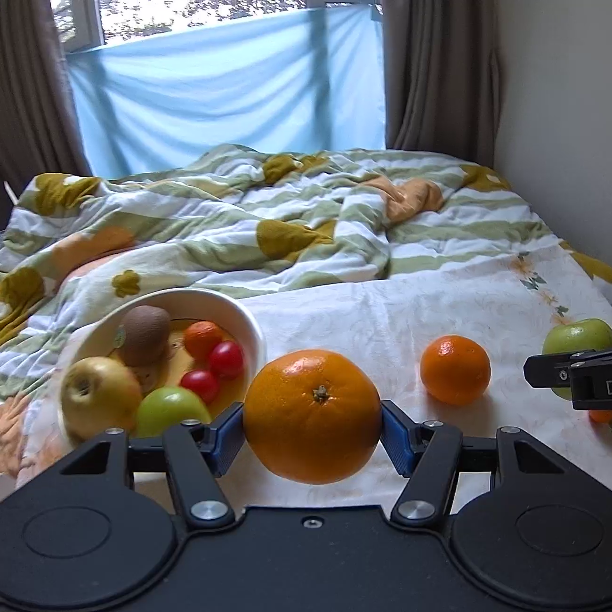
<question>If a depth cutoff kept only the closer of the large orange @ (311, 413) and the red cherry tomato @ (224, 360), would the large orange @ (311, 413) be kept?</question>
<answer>yes</answer>
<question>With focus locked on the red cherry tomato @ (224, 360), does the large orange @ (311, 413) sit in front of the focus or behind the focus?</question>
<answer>in front of the focus</answer>
